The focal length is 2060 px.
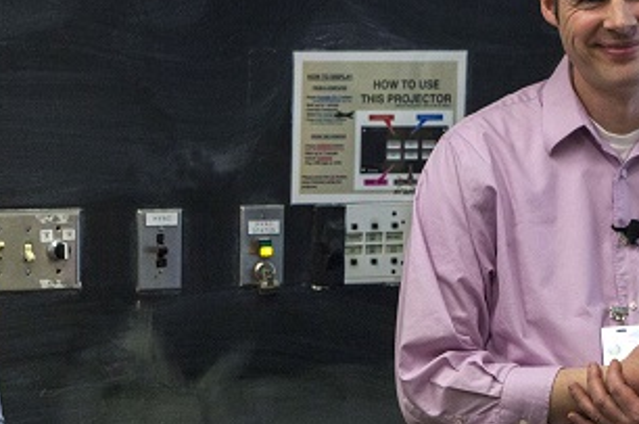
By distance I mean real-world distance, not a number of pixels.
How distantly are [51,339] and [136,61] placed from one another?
58cm

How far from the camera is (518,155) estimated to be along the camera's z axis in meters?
3.53

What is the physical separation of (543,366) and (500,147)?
1.29 ft

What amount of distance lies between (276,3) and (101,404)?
0.89 metres

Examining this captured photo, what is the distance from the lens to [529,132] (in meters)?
3.55

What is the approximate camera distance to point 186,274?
4.17m

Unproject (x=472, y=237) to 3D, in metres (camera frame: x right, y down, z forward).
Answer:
(0.26, 0.04, 3.47)

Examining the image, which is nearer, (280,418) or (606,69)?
(606,69)

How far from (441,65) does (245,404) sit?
0.81 meters

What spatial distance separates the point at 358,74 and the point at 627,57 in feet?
2.98

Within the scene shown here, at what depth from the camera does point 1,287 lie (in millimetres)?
4032

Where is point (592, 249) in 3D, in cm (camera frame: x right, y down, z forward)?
(45, 6, 345)

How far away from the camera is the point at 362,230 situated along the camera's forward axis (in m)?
4.29

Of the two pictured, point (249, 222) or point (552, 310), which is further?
point (249, 222)

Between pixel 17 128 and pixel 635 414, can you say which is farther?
pixel 17 128

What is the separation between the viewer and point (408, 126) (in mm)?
4302

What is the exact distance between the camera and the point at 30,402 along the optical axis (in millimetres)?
4087

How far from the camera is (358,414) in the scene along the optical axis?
429cm

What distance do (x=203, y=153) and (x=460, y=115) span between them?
22.2 inches

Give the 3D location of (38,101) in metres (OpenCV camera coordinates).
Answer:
(-0.55, -0.22, 4.04)

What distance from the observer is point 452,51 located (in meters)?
4.31
